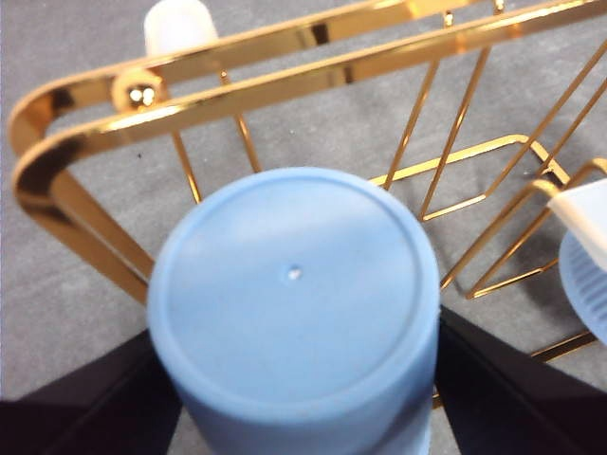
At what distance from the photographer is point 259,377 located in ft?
0.245

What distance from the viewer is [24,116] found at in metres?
0.074

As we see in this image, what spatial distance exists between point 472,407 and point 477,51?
293 millimetres

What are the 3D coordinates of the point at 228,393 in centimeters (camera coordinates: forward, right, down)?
(7.3, -1.4, 2.8)

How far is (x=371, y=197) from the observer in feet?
0.314

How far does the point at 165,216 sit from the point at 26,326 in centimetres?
9.3

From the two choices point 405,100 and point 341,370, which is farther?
point 405,100

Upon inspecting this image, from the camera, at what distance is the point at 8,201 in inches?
10.63

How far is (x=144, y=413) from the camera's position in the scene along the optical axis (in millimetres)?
96

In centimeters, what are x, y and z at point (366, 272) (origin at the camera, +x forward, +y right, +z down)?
(8.5, 1.1, 0.9)

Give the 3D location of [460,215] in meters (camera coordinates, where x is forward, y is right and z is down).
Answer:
(0.258, 0.090, -0.007)

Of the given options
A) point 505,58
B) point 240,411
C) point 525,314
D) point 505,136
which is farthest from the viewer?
point 505,58

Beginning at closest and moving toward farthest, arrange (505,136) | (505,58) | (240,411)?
(240,411) → (505,136) → (505,58)

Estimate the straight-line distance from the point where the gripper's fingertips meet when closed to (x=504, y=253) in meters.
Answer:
0.144

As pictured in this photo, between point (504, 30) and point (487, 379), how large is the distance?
0.072 m

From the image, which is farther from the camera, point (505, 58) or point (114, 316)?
point (505, 58)

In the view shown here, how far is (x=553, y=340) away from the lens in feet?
0.733

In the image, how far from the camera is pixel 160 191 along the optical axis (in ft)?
0.888

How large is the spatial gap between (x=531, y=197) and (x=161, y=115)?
24.8 cm

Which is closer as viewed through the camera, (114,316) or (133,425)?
(133,425)

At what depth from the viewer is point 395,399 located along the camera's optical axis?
7.7 cm

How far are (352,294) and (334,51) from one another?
28.0 cm

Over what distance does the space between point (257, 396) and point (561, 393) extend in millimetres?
54

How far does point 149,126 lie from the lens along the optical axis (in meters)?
0.075

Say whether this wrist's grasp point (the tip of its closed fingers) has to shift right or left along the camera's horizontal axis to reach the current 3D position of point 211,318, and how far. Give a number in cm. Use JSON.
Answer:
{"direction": "left", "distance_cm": 1.8}

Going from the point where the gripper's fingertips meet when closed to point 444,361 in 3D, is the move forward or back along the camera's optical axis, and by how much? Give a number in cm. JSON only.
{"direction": "back", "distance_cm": 2.0}

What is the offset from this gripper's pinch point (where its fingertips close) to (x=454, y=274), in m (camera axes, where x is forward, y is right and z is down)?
(0.105, 0.080, -0.001)
